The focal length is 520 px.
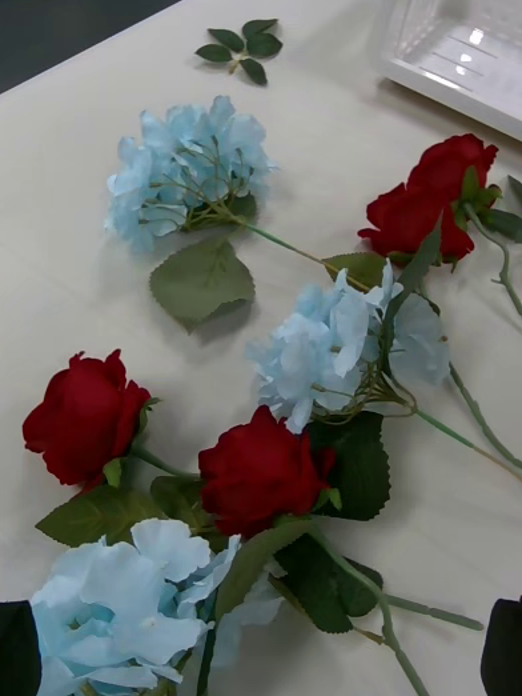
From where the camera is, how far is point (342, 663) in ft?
1.010

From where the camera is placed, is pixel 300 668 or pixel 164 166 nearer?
pixel 300 668

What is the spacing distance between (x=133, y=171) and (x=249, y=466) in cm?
26.1

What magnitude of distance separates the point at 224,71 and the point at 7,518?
1.769 ft

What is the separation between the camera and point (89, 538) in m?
0.314

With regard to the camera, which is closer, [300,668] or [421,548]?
[300,668]

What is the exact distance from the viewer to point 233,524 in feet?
0.937

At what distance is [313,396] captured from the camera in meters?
0.308

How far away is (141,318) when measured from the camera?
1.381 feet

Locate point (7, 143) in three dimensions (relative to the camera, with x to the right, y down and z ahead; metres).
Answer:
(-0.247, -0.200, 0.510)

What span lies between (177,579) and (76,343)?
217mm

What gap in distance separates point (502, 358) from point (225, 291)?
0.243 metres

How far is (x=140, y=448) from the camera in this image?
36.0 centimetres

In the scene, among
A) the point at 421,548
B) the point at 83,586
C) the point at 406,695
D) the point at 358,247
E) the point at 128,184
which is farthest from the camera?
the point at 358,247

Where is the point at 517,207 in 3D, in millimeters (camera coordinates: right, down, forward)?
(273, -150, 555)

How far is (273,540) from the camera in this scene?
0.858 ft

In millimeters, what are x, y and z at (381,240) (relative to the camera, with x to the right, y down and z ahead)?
(104, -93, 453)

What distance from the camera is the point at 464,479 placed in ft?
1.252

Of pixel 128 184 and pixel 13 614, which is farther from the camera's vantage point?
pixel 128 184

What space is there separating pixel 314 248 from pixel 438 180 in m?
0.122

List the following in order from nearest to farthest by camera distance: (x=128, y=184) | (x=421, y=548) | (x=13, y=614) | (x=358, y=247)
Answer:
(x=13, y=614) < (x=421, y=548) < (x=128, y=184) < (x=358, y=247)

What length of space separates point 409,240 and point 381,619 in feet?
0.959

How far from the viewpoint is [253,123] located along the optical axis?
0.477 metres
